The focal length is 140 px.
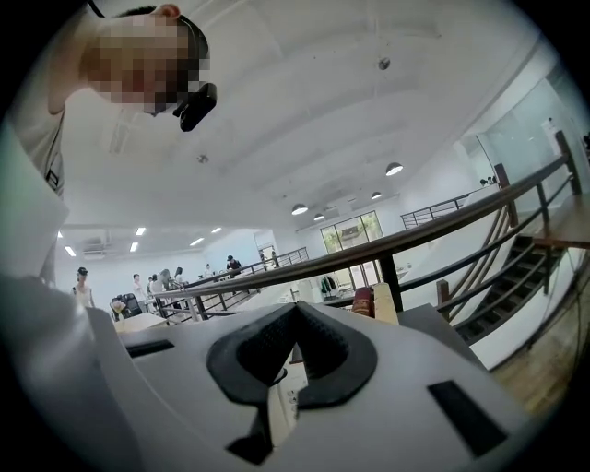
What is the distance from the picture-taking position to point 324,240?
26.011ft

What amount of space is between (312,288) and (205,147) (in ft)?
27.766

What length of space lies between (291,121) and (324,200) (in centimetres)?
461.5

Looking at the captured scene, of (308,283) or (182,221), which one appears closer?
(182,221)

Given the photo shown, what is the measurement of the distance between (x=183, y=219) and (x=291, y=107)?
3.494 metres

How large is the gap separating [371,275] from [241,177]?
793.8 cm

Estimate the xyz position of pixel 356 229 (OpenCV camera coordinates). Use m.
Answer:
(3.356, -0.301, 7.376)

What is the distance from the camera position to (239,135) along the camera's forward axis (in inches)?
98.76

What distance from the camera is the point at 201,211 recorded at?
10.691 feet

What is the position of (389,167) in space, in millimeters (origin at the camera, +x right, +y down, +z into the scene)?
(2602, -1870, 3229)

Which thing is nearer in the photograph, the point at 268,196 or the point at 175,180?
the point at 175,180

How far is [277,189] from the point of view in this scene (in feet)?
16.436

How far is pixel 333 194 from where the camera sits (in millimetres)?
6470

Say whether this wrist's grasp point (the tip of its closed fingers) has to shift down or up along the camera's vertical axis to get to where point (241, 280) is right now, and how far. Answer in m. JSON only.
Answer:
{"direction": "down", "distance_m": 0.230}

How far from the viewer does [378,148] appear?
389.5 cm

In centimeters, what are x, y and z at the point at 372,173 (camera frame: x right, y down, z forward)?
(335.4, -264.9, 534.4)

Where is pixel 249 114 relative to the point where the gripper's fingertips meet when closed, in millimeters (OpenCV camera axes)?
(-884, -2351, 2005)

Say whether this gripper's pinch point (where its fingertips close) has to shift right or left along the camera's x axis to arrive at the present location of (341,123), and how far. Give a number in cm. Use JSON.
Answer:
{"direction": "right", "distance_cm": 114.4}

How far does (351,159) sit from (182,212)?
17.407ft

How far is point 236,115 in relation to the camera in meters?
2.029

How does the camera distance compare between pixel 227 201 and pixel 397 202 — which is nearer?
pixel 227 201

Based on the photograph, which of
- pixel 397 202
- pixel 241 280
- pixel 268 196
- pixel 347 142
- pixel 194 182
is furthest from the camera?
pixel 397 202

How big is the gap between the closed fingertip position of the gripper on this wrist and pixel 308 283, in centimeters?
887.0

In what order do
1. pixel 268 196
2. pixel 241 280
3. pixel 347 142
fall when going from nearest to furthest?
pixel 241 280 → pixel 347 142 → pixel 268 196

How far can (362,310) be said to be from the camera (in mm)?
297

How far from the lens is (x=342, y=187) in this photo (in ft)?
19.744

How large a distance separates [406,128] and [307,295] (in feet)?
29.939
